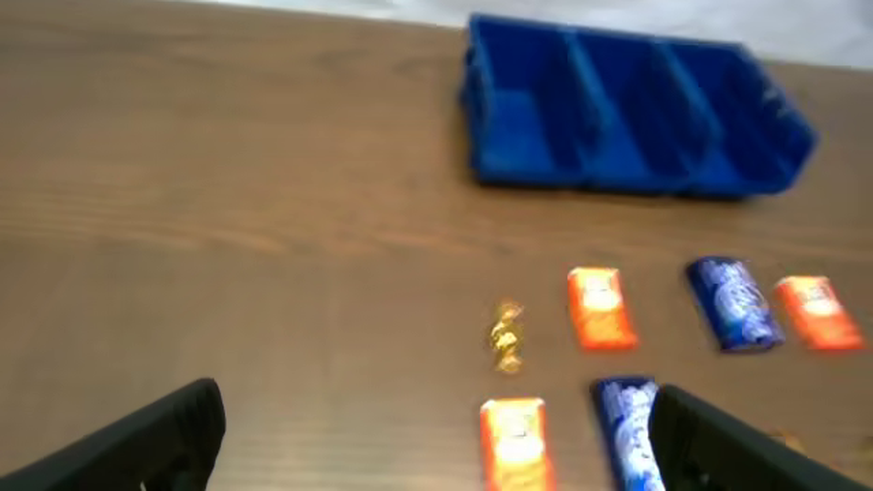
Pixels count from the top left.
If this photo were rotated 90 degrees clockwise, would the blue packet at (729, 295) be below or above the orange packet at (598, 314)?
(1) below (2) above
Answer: 1
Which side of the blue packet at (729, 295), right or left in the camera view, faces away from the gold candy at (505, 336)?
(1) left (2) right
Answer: 2
